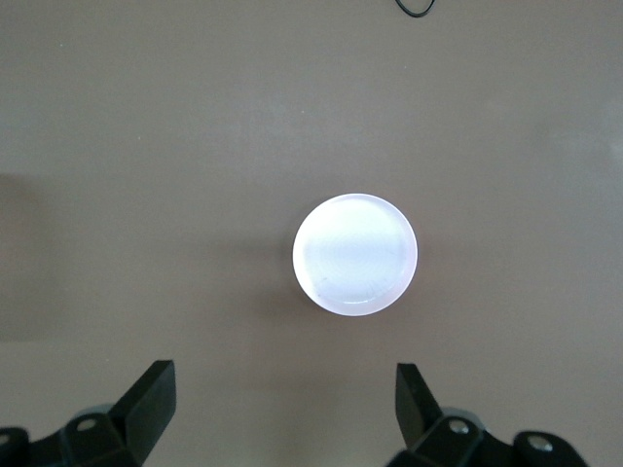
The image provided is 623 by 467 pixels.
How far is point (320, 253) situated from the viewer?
22.32 inches

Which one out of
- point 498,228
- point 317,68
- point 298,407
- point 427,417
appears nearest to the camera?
point 427,417

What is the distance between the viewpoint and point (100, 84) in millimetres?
529

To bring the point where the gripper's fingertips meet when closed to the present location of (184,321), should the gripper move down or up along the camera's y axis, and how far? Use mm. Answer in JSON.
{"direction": "down", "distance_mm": 75}

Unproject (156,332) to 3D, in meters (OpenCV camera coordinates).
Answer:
(-0.247, 0.152, 0.586)

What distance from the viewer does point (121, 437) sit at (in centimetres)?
11.0

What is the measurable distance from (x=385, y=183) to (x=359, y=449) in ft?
1.45

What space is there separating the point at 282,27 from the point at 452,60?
0.803ft

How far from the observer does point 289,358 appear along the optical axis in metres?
0.60

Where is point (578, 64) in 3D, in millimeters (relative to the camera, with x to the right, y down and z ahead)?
(382, -246, 539)

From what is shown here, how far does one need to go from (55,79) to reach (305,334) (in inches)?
20.40

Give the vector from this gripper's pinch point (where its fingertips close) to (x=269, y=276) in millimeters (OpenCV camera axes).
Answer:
(-58, 4, 413)

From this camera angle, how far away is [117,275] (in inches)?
22.51

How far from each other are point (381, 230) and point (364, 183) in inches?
2.90

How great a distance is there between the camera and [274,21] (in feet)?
1.71

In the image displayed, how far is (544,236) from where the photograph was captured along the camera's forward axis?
57.6 cm

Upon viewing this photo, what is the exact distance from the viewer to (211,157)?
21.57 inches

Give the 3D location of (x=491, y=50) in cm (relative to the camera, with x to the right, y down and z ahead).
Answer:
(25.3, -26.5, 53.3)

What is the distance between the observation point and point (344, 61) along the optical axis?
532 millimetres

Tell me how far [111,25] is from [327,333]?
54.4 cm

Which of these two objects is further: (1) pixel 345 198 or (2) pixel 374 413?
(2) pixel 374 413

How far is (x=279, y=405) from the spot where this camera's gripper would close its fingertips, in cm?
49.7

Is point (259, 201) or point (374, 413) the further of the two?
point (374, 413)

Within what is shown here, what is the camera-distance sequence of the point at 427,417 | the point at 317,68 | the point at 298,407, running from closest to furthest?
the point at 427,417
the point at 317,68
the point at 298,407

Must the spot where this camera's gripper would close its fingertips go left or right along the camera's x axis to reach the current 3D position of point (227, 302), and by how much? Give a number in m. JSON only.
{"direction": "left", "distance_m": 0.123}

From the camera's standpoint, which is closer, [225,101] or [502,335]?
[225,101]

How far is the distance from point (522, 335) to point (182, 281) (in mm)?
543
